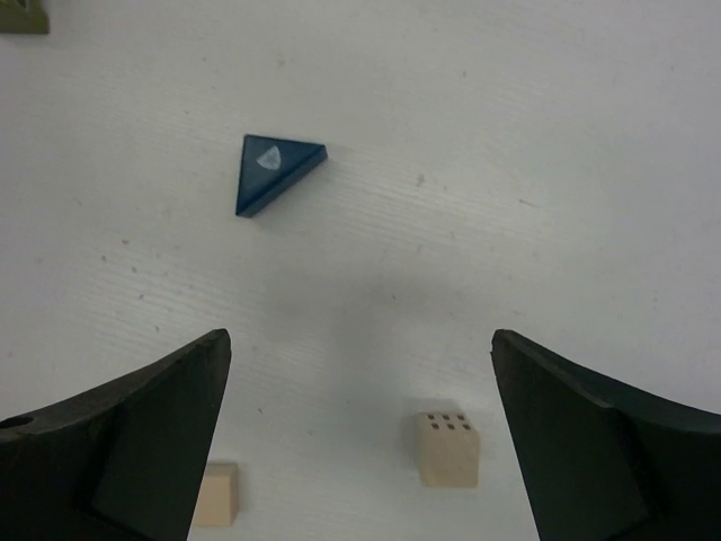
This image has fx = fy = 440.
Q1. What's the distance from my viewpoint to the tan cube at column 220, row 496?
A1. Maybe 239 millimeters.

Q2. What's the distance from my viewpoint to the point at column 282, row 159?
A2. Maybe 214 millimeters.

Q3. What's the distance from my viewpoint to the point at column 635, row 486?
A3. Maybe 72 millimeters.

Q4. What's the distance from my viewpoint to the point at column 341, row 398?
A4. Maybe 252 millimeters.

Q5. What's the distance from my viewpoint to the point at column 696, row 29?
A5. Maybe 241 millimeters.

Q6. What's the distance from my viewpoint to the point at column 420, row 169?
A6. Maybe 244 millimeters.

